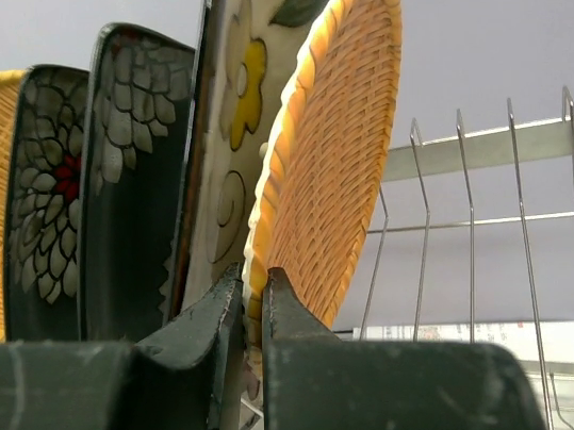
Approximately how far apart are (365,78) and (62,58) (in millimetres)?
400

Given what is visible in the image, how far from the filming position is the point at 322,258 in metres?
0.21

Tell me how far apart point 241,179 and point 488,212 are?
1.285ft

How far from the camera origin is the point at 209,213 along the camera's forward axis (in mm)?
124

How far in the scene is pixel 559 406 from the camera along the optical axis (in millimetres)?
470

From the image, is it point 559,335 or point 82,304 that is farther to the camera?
point 559,335

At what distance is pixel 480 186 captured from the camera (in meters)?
0.45

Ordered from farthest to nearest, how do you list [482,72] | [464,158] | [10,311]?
[482,72] > [464,158] > [10,311]

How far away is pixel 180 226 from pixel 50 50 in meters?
0.45

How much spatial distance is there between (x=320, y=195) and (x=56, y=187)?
0.14m

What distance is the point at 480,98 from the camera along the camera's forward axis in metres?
0.38

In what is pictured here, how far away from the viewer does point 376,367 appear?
0.03 m

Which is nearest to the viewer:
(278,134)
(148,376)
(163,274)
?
(148,376)

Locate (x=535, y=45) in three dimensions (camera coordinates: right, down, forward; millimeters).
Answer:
(200, -137, 345)

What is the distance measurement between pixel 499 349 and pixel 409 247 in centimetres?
51.1

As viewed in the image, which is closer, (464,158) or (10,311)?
(10,311)

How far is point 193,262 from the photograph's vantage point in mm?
120

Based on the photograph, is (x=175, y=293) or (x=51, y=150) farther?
(x=51, y=150)

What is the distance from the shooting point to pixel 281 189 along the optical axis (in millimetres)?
113

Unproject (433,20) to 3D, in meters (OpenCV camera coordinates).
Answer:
(0.121, -0.160, 0.351)

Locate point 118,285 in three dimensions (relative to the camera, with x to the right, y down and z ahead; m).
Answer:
(-0.076, 0.032, 0.186)

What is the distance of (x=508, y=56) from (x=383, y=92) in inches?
7.87

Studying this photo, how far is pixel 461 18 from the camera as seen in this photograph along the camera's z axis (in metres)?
0.35
